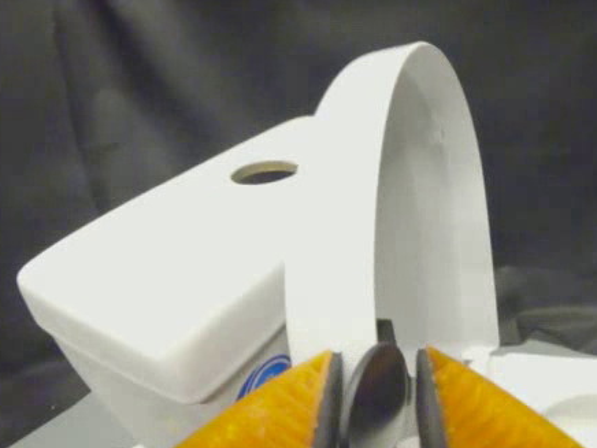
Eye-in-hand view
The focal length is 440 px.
- Depth estimate for the boxy white tank seen at column 169, row 285, please. A rough figure will do.
- 18 cm
- From this vantage point, how far off is the surface at column 500, row 308? A rough figure will do.
- 113 cm
- Would the surface at column 571, row 293 be farther from the viewpoint than the surface at column 577, row 208?
- yes
- Measure how much further back the surface at column 308, row 18 is relative to the surface at column 522, row 39. A rough figure will do.
- 13 cm
- How far back from the lens is the surface at column 43, row 341? A rough figure will do.
- 98 cm
- Depth reading at the surface at column 296, row 380? A rough figure will do.
- 13 cm
- how far between the surface at column 571, row 293 and the boxy white tank seen at column 169, row 285
A rough figure will do.
- 117 cm
